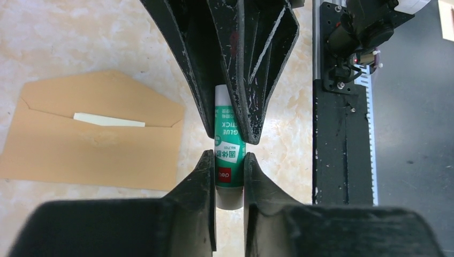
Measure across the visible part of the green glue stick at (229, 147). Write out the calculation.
Actual span ≈ 1.8 cm
Opposite edges: (214, 147), (245, 147)
Span in the image = 245 - 214 = 31 px
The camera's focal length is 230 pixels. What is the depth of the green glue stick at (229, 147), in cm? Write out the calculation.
Depth = focal length · actual span / span in the image = 230 · 1.8 / 31 = 13.4 cm
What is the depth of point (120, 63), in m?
0.356
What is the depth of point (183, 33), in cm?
12.0
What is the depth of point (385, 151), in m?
0.446
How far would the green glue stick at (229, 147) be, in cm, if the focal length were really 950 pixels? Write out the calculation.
Depth = focal length · actual span / span in the image = 950 · 1.8 / 31 = 55.2 cm
